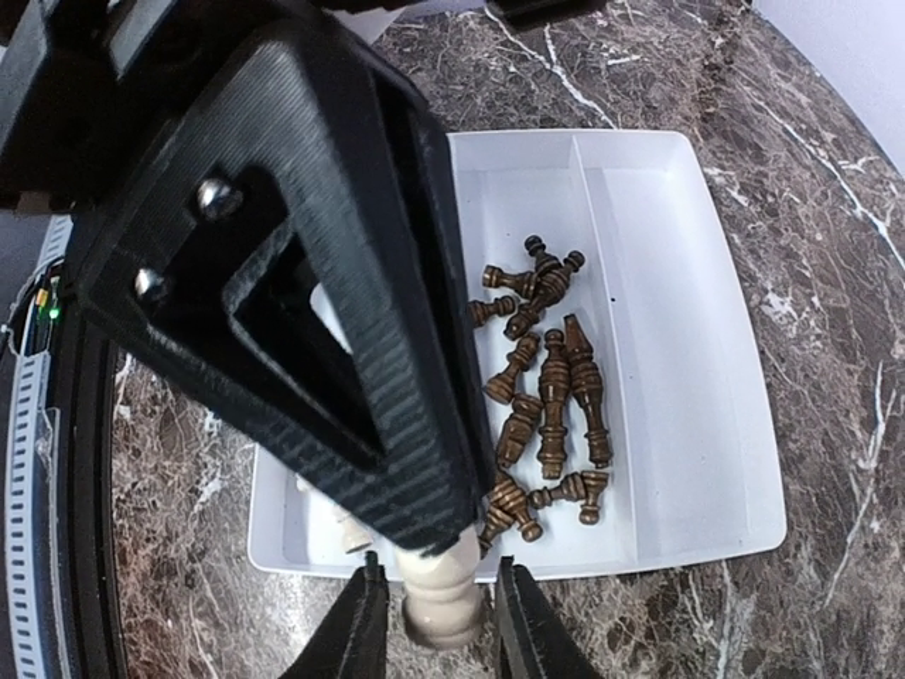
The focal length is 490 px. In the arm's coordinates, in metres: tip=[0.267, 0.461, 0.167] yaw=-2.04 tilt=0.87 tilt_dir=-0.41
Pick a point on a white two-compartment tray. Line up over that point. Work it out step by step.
White two-compartment tray: pixel (693, 495)
Going straight down, the gripper lands at: (440, 586)
Error right in the picture ≈ 0.126 m
Error up in the picture ≈ 0.026 m
Picture right, in the arm's axes = (cos(yaw), sin(yaw)) = (cos(-2.04), sin(-2.04)) = (-0.452, -0.892)
Picture up, in the arm's axes = (-sin(yaw), cos(yaw)) = (0.892, -0.452)
Move = error right × picture right + error up × picture up = 0.126 × (-0.452, -0.892) + 0.026 × (0.892, -0.452) = (-0.034, -0.124) m
New position = tip + move = (0.267, 0.461) + (-0.034, -0.124) = (0.233, 0.337) m
Distance to move = √((-0.034)² + (-0.124)²) = 0.129 m
Lined up already (within 0.02 m)? 0.129 ≥ 0.02, so no
